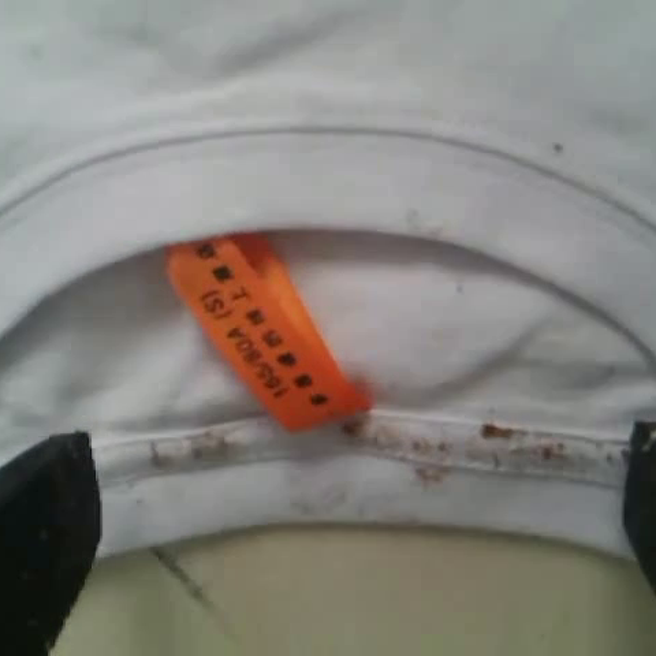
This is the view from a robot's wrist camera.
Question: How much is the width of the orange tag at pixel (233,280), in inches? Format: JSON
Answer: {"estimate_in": 0.7}

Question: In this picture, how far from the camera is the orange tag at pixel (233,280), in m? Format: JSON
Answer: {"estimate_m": 0.121}

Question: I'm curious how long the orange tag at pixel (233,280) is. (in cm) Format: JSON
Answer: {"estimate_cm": 4.0}

